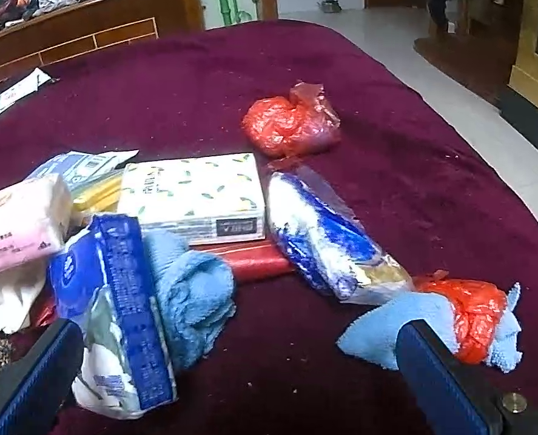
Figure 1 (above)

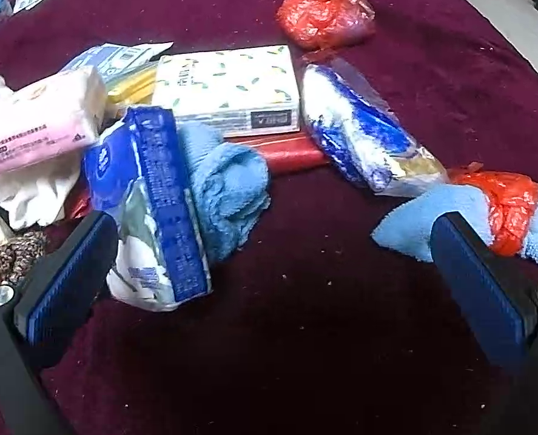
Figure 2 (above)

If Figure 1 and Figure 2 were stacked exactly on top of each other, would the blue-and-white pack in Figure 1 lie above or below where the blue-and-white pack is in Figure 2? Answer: below
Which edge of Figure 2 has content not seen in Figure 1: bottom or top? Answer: bottom
